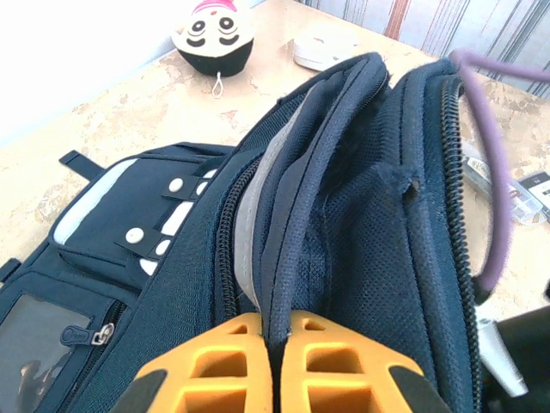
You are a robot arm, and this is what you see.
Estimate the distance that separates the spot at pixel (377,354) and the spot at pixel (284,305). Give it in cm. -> 2.1
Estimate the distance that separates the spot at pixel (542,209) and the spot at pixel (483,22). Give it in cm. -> 37.7
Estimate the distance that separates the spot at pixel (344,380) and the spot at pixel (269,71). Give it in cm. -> 59.1
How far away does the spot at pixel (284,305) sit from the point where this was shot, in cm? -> 7.4
